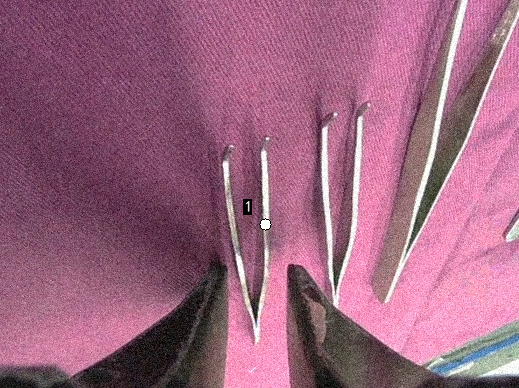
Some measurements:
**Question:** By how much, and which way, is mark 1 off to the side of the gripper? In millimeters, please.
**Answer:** right 3 millimeters

